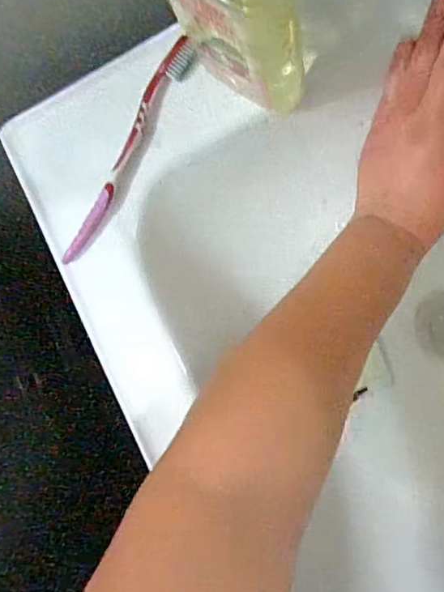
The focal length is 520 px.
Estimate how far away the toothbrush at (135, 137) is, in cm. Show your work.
Edges: (188, 37), (63, 264)
Real size across the line of sight ≈ 19.1 cm
Size in the image = √((188 − 63)² + (264 − 37)²) = 259 px
Depth = focal length × real size / size in the image = 520 × 19.1 / 259 = 38.3 cm
